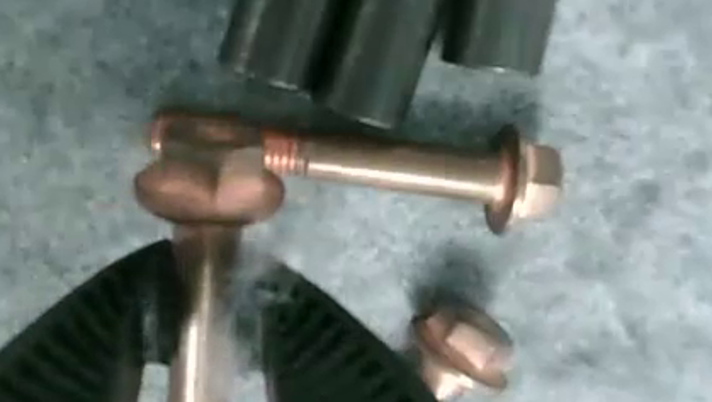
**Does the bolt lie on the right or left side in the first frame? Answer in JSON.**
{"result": "right"}

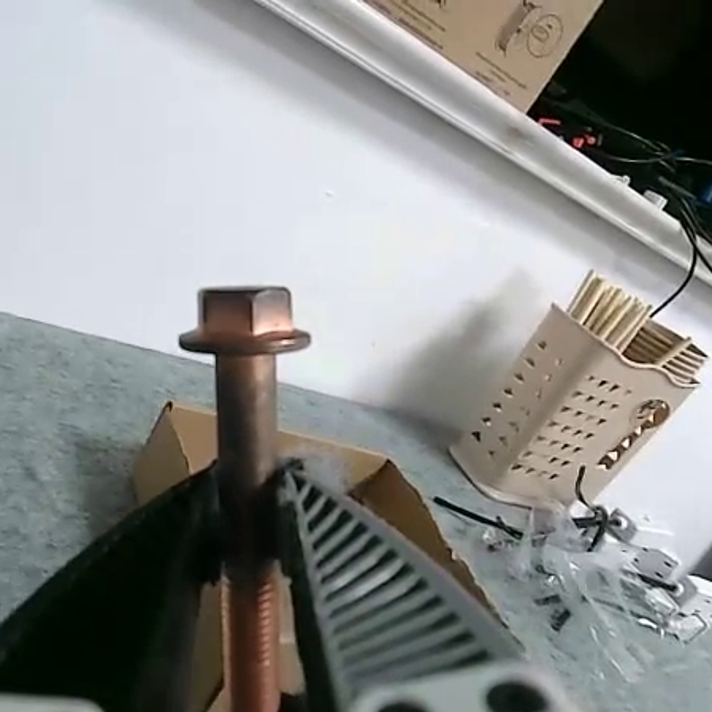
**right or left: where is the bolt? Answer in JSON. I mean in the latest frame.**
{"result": "left"}

